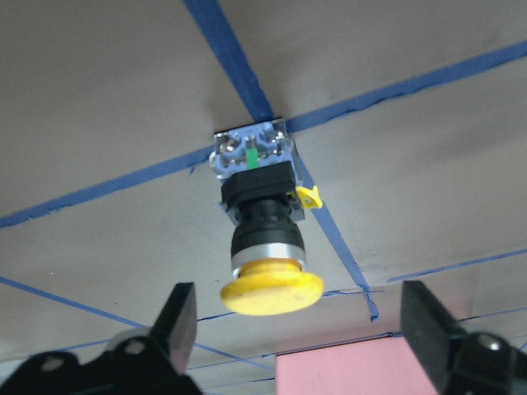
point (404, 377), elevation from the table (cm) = 5.8
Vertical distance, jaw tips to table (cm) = 6.8
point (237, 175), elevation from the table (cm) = 2.9
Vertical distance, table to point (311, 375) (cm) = 3.7
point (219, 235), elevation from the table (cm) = 0.0
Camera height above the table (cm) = 12.2
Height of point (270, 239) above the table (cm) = 6.0
